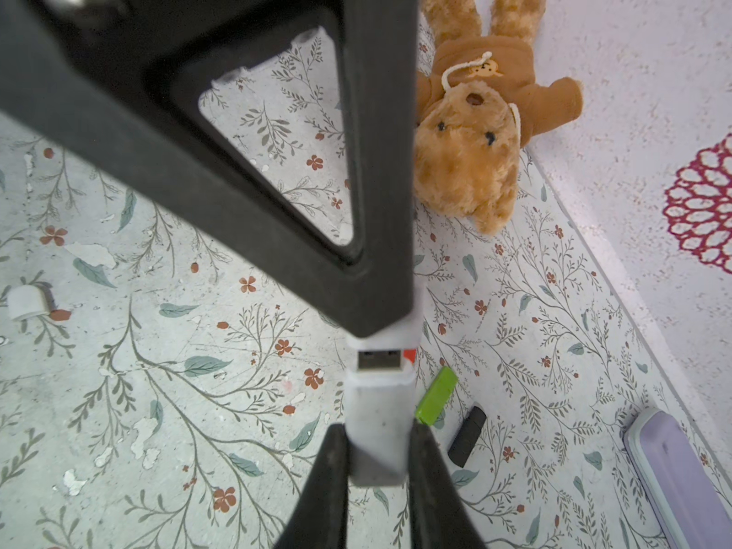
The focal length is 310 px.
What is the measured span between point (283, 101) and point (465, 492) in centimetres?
40.7

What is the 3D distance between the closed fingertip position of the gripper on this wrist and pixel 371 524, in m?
0.214

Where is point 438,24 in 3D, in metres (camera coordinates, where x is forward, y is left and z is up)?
(0.387, -0.095, 0.302)

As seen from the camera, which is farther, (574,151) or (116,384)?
(574,151)

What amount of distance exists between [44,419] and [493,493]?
364 mm

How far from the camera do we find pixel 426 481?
0.234 feet

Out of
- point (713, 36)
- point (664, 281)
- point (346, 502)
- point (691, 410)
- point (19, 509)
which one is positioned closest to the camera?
point (346, 502)

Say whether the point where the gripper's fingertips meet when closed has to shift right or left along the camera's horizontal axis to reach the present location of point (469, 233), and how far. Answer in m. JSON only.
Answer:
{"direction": "right", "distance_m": 0.124}

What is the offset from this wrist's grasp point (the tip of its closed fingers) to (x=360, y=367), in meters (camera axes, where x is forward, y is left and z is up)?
(-0.011, 0.006, 0.025)

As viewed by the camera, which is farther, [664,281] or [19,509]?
[664,281]

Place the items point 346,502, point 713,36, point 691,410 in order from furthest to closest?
point 691,410
point 713,36
point 346,502

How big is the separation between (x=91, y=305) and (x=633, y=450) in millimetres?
564

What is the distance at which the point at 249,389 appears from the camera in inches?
9.79

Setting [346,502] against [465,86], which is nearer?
[346,502]

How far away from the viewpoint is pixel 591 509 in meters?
0.339

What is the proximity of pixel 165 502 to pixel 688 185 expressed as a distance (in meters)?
0.625

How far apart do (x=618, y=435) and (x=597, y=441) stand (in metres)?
0.044

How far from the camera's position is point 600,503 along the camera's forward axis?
0.346 m

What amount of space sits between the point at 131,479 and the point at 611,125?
0.622 m

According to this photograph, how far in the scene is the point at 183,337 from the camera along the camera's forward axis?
241mm

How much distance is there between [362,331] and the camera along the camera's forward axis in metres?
0.073

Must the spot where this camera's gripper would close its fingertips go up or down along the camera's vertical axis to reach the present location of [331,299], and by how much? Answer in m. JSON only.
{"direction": "up", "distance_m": 0.044}

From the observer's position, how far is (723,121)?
0.331 metres

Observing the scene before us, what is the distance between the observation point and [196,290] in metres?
0.252

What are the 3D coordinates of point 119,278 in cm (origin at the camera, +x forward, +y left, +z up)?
(23.6, 18.3, -0.2)

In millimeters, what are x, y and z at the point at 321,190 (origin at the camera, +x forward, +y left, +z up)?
(313, 44, 80)

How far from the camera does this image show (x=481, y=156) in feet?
0.920
